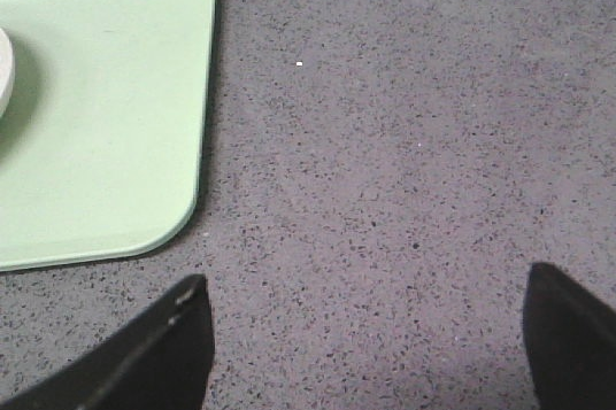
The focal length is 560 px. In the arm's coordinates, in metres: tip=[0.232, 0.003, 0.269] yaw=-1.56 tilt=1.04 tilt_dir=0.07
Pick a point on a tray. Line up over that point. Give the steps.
Tray: pixel (104, 118)
Spot straight below the gripper: below the picture
Offset right in the picture ≈ -0.196 m
Offset up in the picture ≈ 0.210 m
Picture right, in the arm's axes = (cos(yaw), sin(yaw)) = (cos(-1.56), sin(-1.56)) = (0.011, -1.000)
Picture up, in the arm's axes = (-sin(yaw), cos(yaw)) = (1.000, 0.011)
Move = offset right · picture right + offset up · picture up = -0.196 · (0.011, -1.000) + 0.210 · (1.000, 0.011) = (0.208, 0.198) m
Target = tip + move = (0.232, 0.003) + (0.208, 0.198) = (0.440, 0.201) m
Distance to move = √(0.208² + 0.198²) = 0.287 m
Lined up before moving (within 0.02 m)? 0.287 ≥ 0.02, so no
